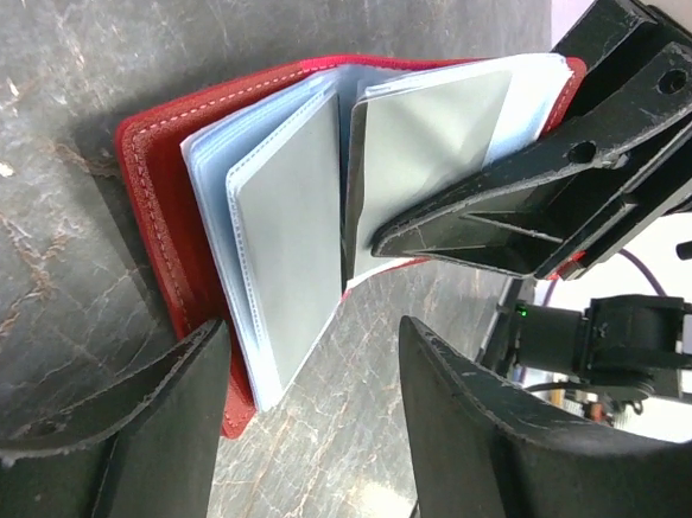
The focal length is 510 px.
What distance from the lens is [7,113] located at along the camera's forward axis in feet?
0.315

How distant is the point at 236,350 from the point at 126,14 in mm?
96

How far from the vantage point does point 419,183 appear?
18.4 centimetres

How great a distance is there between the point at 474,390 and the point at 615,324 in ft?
1.361

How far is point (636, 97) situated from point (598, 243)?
0.064m

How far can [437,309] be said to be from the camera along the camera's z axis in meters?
0.334

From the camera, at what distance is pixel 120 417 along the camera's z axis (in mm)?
77

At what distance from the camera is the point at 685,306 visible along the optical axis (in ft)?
1.421

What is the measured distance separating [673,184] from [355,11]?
13.9 centimetres

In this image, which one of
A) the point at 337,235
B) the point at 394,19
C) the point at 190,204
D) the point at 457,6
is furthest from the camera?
the point at 457,6

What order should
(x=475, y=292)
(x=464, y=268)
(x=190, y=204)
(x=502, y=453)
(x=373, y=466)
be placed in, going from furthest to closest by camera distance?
(x=475, y=292) > (x=464, y=268) > (x=373, y=466) > (x=190, y=204) > (x=502, y=453)

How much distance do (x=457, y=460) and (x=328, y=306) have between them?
0.360ft

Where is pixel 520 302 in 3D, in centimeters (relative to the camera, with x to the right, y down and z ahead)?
(17.2, 4.4, 51.7)

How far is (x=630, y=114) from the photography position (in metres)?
0.176

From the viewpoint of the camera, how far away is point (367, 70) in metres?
0.153

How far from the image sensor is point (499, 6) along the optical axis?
0.394 metres

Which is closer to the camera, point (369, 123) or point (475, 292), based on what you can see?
point (369, 123)

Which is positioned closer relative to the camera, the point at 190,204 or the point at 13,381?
the point at 13,381

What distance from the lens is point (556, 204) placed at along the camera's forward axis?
0.701 ft

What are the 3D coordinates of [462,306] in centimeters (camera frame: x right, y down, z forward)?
(8.5, 3.5, 38.5)

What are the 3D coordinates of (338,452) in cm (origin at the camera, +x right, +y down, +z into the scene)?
(-0.4, 8.9, 23.4)

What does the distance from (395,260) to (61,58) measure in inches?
5.93

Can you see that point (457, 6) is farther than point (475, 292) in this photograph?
No
